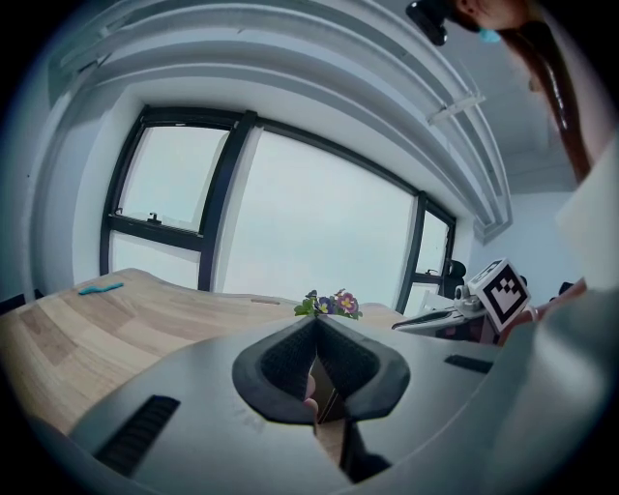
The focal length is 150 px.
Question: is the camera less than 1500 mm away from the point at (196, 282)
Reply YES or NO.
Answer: YES

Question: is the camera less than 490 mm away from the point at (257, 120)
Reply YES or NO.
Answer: NO

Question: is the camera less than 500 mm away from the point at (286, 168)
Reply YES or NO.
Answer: NO

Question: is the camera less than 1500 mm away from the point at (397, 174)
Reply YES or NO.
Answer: YES

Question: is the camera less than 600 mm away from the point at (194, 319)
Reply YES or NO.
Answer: YES

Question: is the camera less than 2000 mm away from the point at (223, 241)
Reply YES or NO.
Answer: YES

